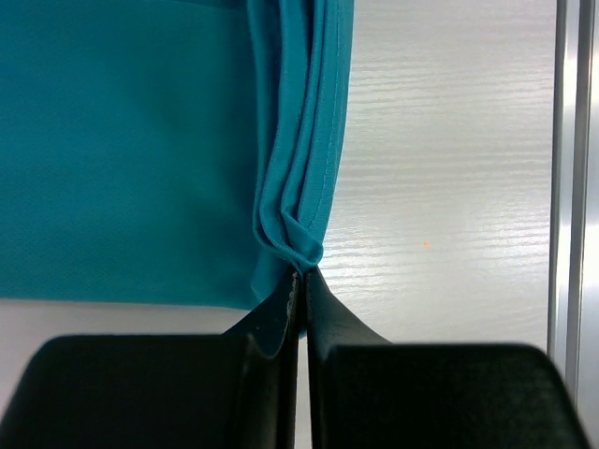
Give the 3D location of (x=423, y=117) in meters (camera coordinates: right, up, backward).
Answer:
(0.062, 0.057, -0.190)

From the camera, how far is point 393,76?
0.183 metres

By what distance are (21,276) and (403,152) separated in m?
0.189

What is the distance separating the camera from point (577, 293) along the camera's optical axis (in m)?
0.226

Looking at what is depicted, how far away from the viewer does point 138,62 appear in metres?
0.156

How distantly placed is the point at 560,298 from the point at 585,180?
0.241 feet

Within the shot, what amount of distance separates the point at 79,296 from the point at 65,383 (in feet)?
0.523

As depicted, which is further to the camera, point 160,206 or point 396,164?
point 396,164

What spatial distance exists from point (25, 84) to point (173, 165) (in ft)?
0.213

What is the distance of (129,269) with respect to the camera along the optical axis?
168mm

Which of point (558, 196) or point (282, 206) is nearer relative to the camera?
point (282, 206)

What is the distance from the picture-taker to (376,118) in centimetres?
18.4

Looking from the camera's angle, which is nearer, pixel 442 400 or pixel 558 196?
pixel 442 400

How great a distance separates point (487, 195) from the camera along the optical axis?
204mm

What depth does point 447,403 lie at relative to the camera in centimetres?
3.0

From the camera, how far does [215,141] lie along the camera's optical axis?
167mm

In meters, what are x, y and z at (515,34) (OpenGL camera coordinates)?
(0.113, 0.104, -0.195)

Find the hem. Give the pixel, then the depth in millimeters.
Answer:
(298, 245), 144 millimeters
